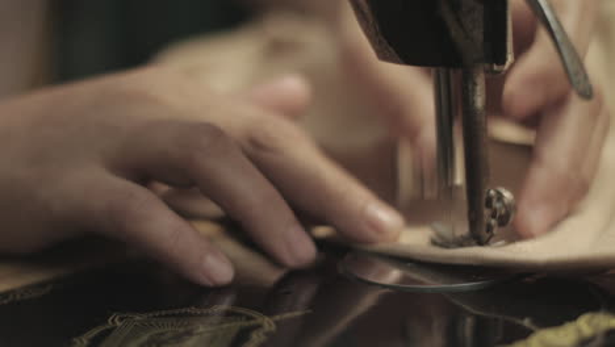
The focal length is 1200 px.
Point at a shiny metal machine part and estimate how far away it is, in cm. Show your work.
Position in the image: (419, 275)
Edge pixels: (338, 266), (522, 276)
Size in pixels = sqrt((522 - 338)^2 + (276 - 266)^2) = 184 px
Physical size: about 5.5 cm
Distance from the camera = focal length * physical size / size in pixels = 1200 * 5.5 / 184 = 35.9 cm
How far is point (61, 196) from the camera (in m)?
0.384
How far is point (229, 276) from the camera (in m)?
0.362
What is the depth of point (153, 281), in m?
0.371
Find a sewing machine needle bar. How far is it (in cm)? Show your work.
Position in the image: (475, 150)
Edge pixels: (472, 67), (478, 243)
Size in pixels = sqrt((478 - 472)^2 + (243 - 67)^2) = 176 px
Physical size: about 5.2 cm
Distance from the camera = focal length * physical size / size in pixels = 1200 * 5.2 / 176 = 35.5 cm
